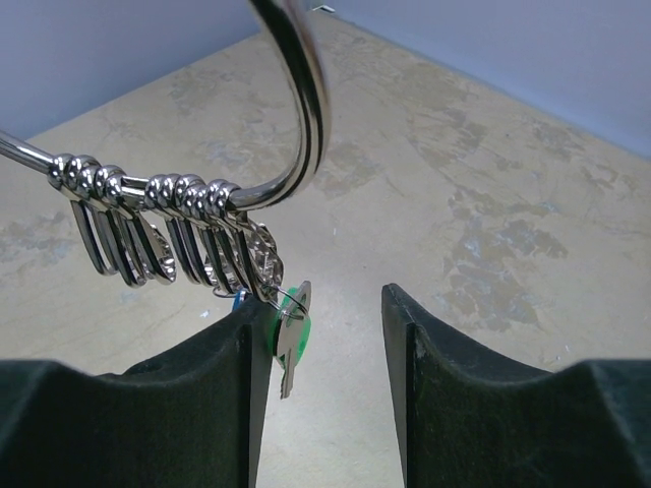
(1) What's the distance to the green-headed key at (290, 330) from the camera position? Use a full sentence.
Solution: The estimated depth of the green-headed key at (290, 330) from the camera is 14.3 cm.
(2) How far is it from the green-headed key at (290, 330) over to the point at (360, 262)? Use a full sentence.
Solution: The Euclidean distance from the green-headed key at (290, 330) to the point at (360, 262) measures 25.4 cm.
(3) Need depth of the point at (496, 226) from the camera. Use a full sentence.
Solution: The point at (496, 226) has a depth from the camera of 41.0 cm.
(4) How far off is the point at (493, 166) from whoever took this picture? Use a full sentence.
Solution: The point at (493, 166) has a depth from the camera of 46.1 cm.
(5) Tell me whether the point at (64, 434) is closer to the camera than the point at (16, 288). Yes or no?
Solution: yes
(6) distance camera the point at (408, 105)
Use a full sentence.
Solution: Relative to the camera, the point at (408, 105) sits at a depth of 54.1 cm.
(7) Which is nearest the camera out of the point at (504, 140) and the point at (360, 262)? Use a full sentence.
Solution: Measured from the camera, the closer of the point at (504, 140) and the point at (360, 262) is the point at (360, 262).
(8) The point at (496, 226) to the point at (493, 166), how far? Use a full sentence.
Solution: distance from the point at (496, 226) to the point at (493, 166) is roughly 9.1 cm
